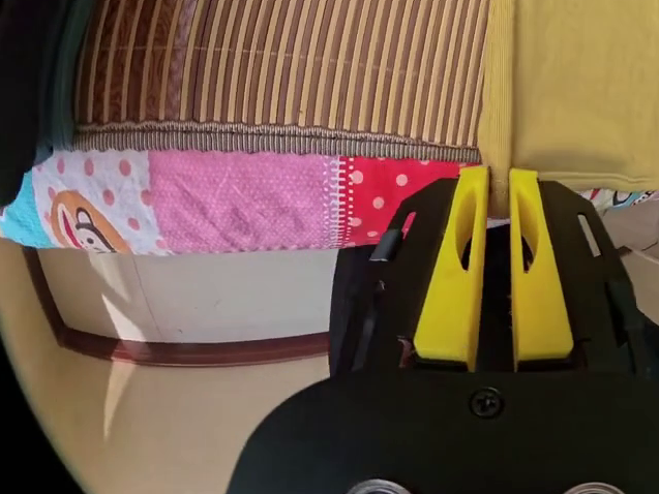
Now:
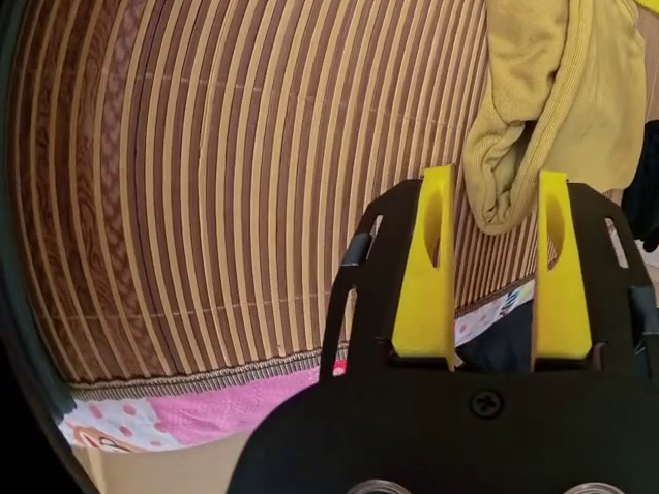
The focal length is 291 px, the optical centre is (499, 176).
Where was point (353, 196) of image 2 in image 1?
out of view
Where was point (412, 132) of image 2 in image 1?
out of view
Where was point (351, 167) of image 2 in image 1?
out of view
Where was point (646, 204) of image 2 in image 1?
out of view
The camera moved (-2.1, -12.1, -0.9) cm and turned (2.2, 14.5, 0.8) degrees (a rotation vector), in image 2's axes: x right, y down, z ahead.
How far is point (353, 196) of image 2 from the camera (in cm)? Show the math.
Same point in image 1: out of view, so can't triangulate
Depth by eye ≈ 14.2 cm
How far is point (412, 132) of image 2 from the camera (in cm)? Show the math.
Same point in image 1: out of view, so can't triangulate
Depth by eye ≈ 16.3 cm
